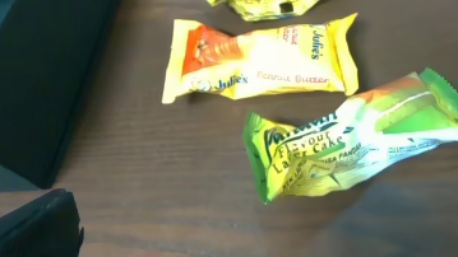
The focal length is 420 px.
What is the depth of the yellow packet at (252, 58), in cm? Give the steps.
True span ~ 11.3 cm
Edge pixels: (170, 61), (349, 55)
Span in the image = sqrt((349 - 170)**2 + (61 - 55)**2) = 179 px
Depth = focal length * true span / span in the image = 420 * 11.3 / 179 = 26.5 cm
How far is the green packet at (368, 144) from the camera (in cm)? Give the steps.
True span ~ 4.3 cm
Edge pixels: (356, 94), (376, 173)
Span in the image = sqrt((376 - 356)**2 + (173 - 94)**2) = 81 px
Depth = focal length * true span / span in the image = 420 * 4.3 / 81 = 22.3 cm
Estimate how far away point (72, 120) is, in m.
0.273
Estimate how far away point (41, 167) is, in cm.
24.3
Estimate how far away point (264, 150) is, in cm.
20.1
